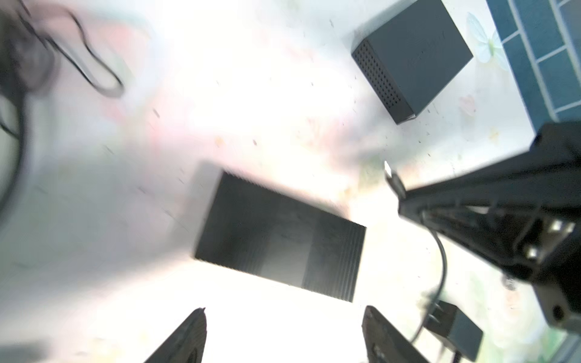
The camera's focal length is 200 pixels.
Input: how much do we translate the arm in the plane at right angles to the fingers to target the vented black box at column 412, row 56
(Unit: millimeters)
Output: right by 160; up by 121
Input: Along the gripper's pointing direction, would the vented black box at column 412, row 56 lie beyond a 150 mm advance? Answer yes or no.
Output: yes
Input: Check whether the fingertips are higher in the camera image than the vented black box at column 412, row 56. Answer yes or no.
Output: no
